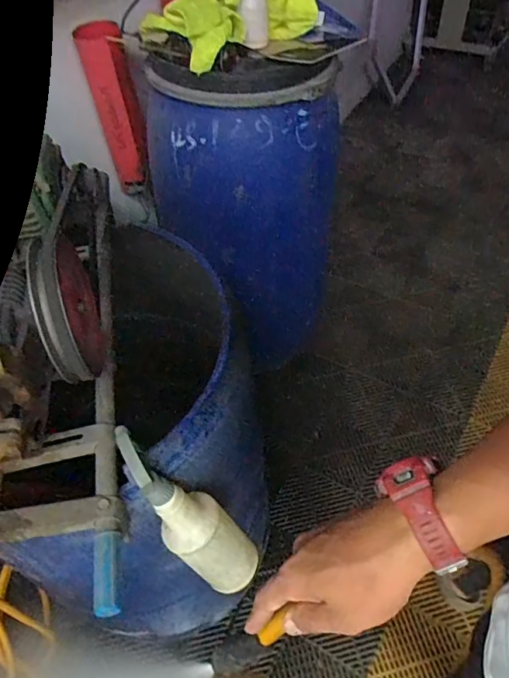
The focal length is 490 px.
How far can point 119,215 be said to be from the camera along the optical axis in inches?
55.69

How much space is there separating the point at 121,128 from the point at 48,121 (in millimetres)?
207

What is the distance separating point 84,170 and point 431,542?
2.486ft

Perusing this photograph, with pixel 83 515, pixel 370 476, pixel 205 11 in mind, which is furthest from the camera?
pixel 370 476

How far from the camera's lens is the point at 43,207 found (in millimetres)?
777

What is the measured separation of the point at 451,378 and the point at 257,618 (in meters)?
1.46

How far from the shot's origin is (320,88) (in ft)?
3.34

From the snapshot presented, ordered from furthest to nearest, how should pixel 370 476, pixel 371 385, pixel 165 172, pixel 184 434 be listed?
pixel 371 385 → pixel 370 476 → pixel 165 172 → pixel 184 434

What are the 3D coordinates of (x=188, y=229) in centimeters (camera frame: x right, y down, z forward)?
(-16.5, -27.6, 123.8)

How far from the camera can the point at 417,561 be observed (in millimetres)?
328

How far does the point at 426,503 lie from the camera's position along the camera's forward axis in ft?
1.09

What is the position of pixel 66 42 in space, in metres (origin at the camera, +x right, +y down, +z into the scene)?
(-0.431, -0.681, 1.131)

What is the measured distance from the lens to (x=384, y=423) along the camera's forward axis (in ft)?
5.38

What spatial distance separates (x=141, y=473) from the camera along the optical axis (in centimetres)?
57.3

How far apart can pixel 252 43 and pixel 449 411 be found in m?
1.23

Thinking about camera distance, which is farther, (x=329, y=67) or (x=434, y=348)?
(x=434, y=348)

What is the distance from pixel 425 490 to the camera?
1.113 feet

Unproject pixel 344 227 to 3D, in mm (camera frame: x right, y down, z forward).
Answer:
(387, -477, 2111)

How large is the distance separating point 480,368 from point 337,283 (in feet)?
1.88

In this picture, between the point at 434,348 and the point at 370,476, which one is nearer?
the point at 370,476

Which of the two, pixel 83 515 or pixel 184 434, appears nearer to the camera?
pixel 83 515

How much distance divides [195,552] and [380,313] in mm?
1290

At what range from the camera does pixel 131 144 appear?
1.24 metres
